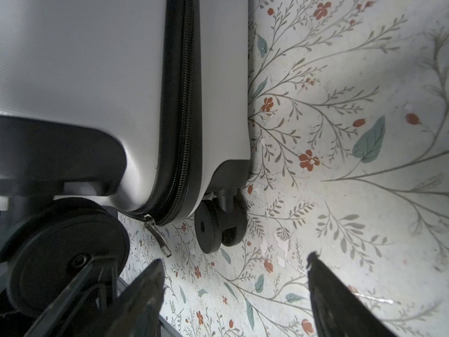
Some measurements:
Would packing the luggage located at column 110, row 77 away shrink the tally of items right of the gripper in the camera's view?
No
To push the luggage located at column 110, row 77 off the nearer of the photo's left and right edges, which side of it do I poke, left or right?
Right
